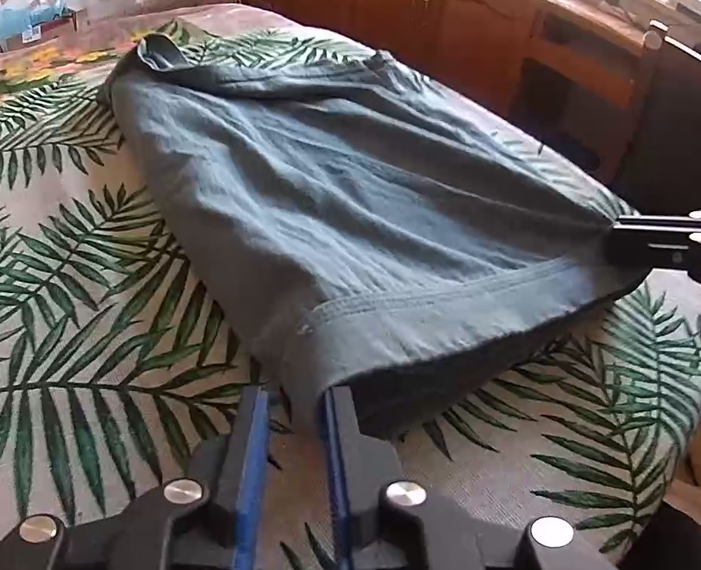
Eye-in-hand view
**If you measured straight from the spot at 672,211 to the spot at 71,181 with a ruler, what would you get? Use a full sentence.**
In the real scene, the spot at 672,211 and the spot at 71,181 are separated by 86.7 centimetres, point to point.

**What's the as-the-crow-flies distance from the spot at 429,297 to the spot at 40,477? Use a full sentence.**
The actual distance between the spot at 429,297 and the spot at 40,477 is close to 14.9 centimetres.

**From the camera's viewpoint, is the spot at 429,297 closer in than the spot at 550,373?**
yes

**Is the spot at 40,477 farther from the camera than the spot at 416,197, or is it the other way around? Use a full sentence.**
In this photo, of the spot at 40,477 and the spot at 416,197, the more distant one is the spot at 416,197.

**How far is the spot at 550,373 located from the spot at 416,197? Use a full sentence.**
The spot at 550,373 and the spot at 416,197 sit about 10.9 centimetres from each other.

